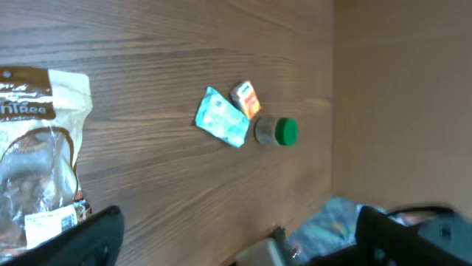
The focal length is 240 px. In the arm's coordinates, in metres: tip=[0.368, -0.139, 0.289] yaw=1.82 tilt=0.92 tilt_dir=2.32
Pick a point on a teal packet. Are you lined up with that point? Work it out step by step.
Teal packet: at (220, 118)
Spot straight below the gripper: (57, 150)
Offset right in the image ≈ 0.263 m
Offset up in the image ≈ 0.037 m
Image right, in the arm's axes = (cos(yaw), sin(yaw)) = (cos(1.82), sin(1.82)) = (-0.247, 0.969)
Image up, in the arm's axes = (-sin(yaw), cos(yaw)) = (-0.969, -0.247)
Move = offset right × image right + offset up × image up = 0.263 × (-0.247, 0.969) + 0.037 × (-0.969, -0.247) = (-0.101, 0.246) m
New position = tip + move = (0.368, -0.139) + (-0.101, 0.246) = (0.267, 0.107) m
Distance to move = √((-0.101)² + 0.246²) = 0.266 m
Lined up (within 0.02 m)? 0.266 ≥ 0.02, so no
